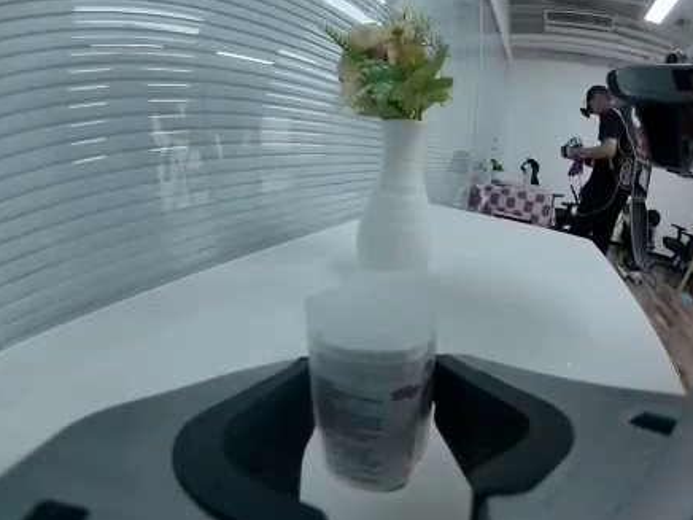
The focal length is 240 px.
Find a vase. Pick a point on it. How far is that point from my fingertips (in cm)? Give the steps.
Where the fingertips would meet: at (391, 357), depth ≈ 11.0 cm
Vase: at (393, 240), depth ≈ 27.7 cm
Ahead = object depth - fingertip depth = 27.7 - 11.0 = 16.7 cm
Right of the fingertips ≈ 1.4 cm
Down from the fingertips ≈ -6.1 cm
Straight-line distance = √(ahead² + right² + down²) = √(16.7² + 1.4² + (-6.1)²) = 17.8 cm
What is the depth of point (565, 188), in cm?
290.9
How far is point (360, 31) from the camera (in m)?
0.188
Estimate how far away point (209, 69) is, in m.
0.254
